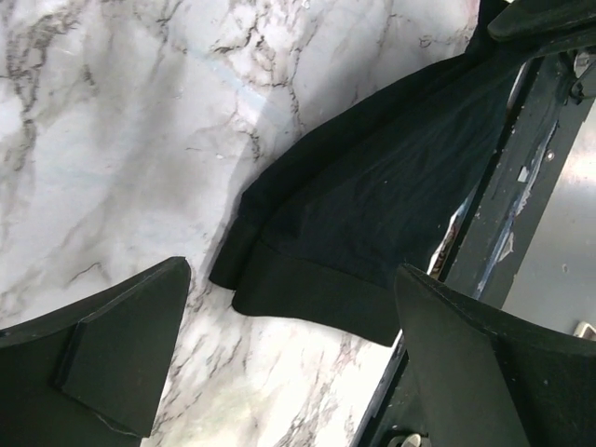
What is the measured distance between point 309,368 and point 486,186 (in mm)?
239

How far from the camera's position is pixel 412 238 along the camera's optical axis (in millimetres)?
279

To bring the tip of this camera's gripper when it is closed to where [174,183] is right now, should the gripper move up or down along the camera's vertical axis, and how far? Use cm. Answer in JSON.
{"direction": "up", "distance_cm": 4.1}

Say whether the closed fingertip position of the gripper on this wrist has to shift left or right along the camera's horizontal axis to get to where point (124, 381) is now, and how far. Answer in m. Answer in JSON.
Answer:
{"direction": "left", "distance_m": 0.041}

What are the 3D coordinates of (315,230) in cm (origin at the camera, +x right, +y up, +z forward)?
(0.9, -0.2, 22.5)

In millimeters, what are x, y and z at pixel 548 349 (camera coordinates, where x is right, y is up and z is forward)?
(43, -21, 63)

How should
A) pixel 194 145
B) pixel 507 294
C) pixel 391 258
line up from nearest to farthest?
pixel 194 145
pixel 391 258
pixel 507 294

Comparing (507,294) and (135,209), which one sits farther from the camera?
(507,294)

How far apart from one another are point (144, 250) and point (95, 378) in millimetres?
107

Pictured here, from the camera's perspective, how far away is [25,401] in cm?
6.3

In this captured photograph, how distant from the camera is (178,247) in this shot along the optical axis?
192 mm

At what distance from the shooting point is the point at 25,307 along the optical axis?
160 mm

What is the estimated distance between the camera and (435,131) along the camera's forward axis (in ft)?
0.839

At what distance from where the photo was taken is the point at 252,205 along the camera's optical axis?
207mm

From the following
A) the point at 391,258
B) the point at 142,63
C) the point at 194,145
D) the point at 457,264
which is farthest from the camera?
the point at 457,264

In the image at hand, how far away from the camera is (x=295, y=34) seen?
20.1cm

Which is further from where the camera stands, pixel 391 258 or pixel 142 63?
pixel 391 258

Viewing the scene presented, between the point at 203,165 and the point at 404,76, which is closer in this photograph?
the point at 203,165

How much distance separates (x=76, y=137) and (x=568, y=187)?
20.19 inches

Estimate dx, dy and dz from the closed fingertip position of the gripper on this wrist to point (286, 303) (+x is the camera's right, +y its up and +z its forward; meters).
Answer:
(-0.002, -0.028, 0.080)

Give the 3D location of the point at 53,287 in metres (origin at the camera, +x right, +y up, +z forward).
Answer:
(-0.112, -0.027, 0.164)

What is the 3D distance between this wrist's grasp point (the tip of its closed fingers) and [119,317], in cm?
6.9

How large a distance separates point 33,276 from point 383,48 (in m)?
0.234

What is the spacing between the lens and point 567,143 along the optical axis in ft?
1.354

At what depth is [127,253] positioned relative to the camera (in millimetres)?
178

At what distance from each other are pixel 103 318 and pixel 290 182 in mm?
141

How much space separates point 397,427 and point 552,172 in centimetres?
32.6
